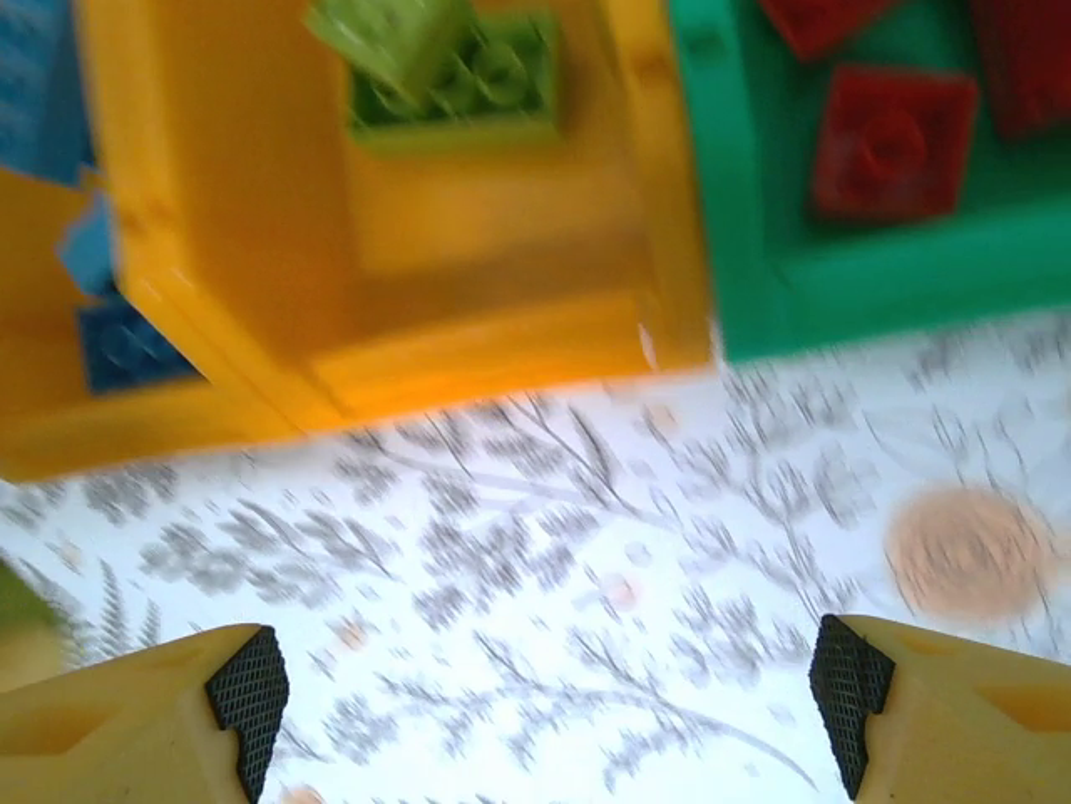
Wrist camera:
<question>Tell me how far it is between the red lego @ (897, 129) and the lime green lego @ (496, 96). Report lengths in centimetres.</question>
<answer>Roughly 10.4 cm.</answer>
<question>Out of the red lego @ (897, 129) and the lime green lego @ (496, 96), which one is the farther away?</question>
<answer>It's the lime green lego.</answer>
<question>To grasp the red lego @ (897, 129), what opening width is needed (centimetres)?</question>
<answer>About 3.3 cm across.</answer>
